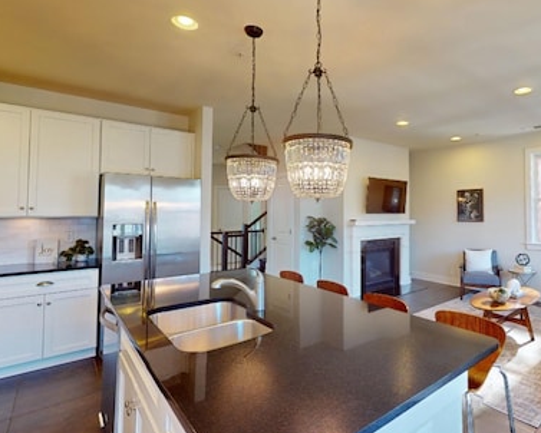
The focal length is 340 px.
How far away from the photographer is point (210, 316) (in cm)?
200

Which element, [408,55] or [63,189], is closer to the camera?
[408,55]

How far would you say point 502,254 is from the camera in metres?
5.25

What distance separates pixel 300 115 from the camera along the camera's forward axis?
4.35 meters

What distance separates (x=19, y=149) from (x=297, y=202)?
3.58m

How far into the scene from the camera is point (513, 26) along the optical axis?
216 centimetres

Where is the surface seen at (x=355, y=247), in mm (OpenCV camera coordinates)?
(1472, 530, 5491)

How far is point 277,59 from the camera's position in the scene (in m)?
2.83

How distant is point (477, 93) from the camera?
11.1 ft

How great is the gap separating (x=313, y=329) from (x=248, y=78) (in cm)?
252

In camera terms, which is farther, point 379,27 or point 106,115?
point 106,115

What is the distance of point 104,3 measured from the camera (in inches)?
88.3

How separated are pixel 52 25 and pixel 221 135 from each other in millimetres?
3076

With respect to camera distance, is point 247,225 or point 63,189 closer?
point 63,189

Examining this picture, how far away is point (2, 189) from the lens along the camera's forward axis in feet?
11.0

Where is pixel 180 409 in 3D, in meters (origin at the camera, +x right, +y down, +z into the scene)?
(-0.23, 0.51, 0.91)

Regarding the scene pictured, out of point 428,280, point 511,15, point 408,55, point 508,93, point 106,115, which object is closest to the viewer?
point 511,15

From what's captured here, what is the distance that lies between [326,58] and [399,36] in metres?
0.61

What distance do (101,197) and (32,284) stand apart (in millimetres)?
958

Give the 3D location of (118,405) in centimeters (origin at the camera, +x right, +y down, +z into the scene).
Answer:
(-76, 98, 183)

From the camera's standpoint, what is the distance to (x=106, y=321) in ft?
6.34

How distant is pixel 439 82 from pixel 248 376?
129 inches

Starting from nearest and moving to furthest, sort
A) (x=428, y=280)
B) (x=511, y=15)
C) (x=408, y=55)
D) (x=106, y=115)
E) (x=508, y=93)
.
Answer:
(x=511, y=15) < (x=408, y=55) < (x=508, y=93) < (x=106, y=115) < (x=428, y=280)
